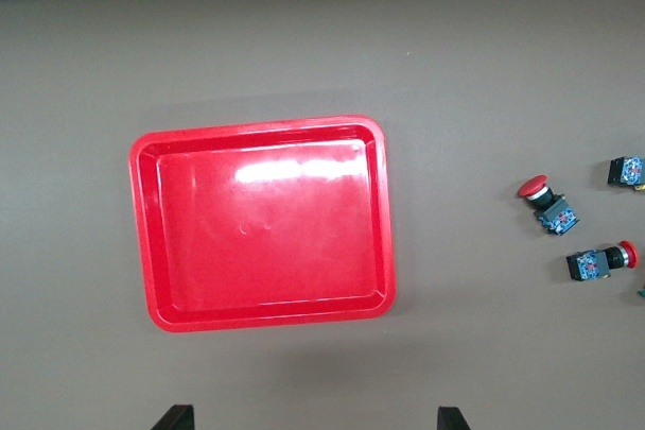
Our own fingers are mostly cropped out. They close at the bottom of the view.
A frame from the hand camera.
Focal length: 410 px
gripper to the shallow red plastic tray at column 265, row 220 move?? left right up down fwd back
Use inches. Digits only. Count right and up and forward as positive.
(-3.8, +3.2, +15.9)

